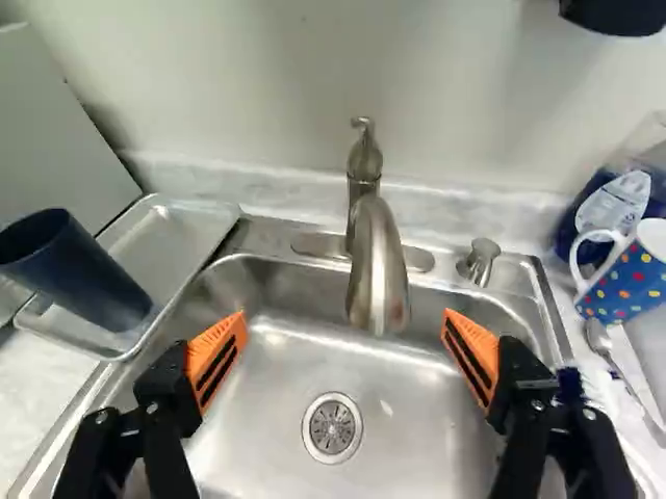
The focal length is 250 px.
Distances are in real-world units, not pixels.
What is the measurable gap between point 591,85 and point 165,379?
497 millimetres

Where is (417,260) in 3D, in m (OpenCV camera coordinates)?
(0.130, 0.001, 0.430)

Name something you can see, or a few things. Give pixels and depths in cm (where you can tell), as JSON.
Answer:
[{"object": "metal tray", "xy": [178, 230], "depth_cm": 50.0}, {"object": "spotted mug", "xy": [631, 281]}, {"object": "sink", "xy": [260, 415], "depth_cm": 46.5}]

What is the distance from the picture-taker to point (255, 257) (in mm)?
455

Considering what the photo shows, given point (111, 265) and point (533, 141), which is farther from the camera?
point (533, 141)

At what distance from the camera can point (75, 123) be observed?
0.39m

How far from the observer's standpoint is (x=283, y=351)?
0.54 metres

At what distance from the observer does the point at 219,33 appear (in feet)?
1.09

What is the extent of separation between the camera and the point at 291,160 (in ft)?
1.51

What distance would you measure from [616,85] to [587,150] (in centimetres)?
8.4

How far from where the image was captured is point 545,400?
106 millimetres

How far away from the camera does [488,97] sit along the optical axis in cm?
32.3

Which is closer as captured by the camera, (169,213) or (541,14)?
(541,14)

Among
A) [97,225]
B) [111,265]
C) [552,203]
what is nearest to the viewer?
[111,265]

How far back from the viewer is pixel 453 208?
430 mm

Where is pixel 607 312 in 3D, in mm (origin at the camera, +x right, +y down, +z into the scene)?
(361, 72, 329)

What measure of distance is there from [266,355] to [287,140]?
0.43 m

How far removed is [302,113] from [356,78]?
9.9cm
